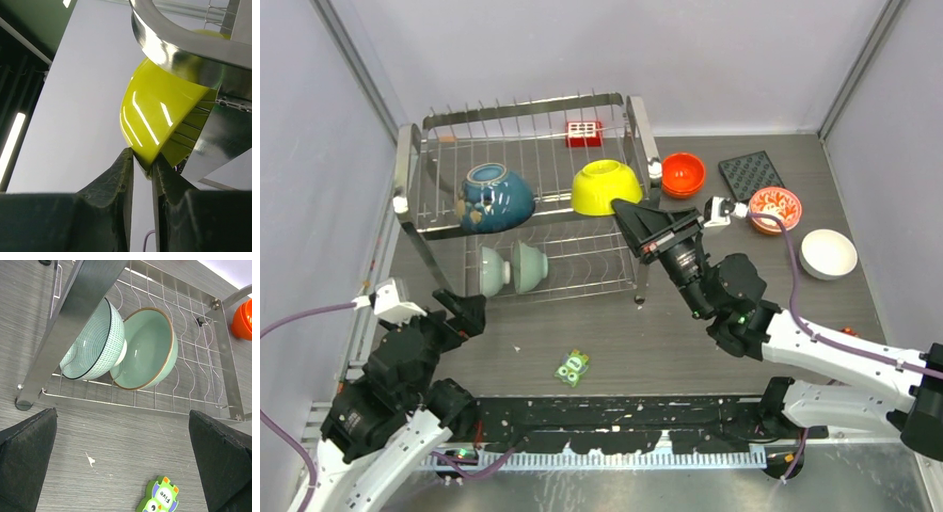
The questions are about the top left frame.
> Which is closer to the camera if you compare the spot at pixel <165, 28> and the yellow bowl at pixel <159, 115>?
The spot at pixel <165, 28>
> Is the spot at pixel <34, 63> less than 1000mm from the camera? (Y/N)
N
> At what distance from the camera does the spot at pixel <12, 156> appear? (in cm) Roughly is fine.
About 232cm
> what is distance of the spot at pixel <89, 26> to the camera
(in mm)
About 848mm
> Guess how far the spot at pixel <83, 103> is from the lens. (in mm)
About 804mm
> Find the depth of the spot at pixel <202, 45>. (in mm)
About 77mm
